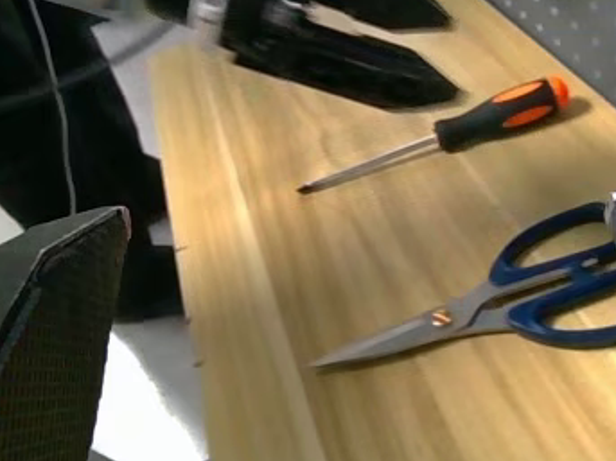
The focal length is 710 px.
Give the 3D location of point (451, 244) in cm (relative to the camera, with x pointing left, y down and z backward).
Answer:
(-8.0, 0.8, -39.6)

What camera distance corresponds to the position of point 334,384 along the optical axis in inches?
13.93

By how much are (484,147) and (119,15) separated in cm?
23.9

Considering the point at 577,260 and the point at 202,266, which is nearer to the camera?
the point at 577,260

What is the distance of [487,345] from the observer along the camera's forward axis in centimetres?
34.3

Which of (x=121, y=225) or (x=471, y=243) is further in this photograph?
(x=471, y=243)

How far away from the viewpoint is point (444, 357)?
346 millimetres

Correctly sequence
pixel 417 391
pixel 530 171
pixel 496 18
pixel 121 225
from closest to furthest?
pixel 121 225 → pixel 417 391 → pixel 530 171 → pixel 496 18

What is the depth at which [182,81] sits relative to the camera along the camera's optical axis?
24.84 inches

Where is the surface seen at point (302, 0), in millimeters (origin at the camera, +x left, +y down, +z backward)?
(2, -97, -296)

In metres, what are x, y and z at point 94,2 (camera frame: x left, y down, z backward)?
(0.091, -0.097, -0.297)

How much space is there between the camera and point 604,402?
0.306 metres

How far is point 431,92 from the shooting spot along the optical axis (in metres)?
0.315

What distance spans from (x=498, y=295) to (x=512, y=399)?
0.056 m

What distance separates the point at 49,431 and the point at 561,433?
0.273 m

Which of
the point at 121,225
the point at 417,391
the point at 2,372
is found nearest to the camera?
the point at 2,372

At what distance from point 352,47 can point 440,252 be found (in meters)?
0.142

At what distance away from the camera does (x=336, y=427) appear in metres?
0.337

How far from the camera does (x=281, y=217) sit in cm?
45.6

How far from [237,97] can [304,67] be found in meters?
0.287

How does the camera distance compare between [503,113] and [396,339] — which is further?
[503,113]

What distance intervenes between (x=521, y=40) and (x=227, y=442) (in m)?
0.349

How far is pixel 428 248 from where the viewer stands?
15.72 inches
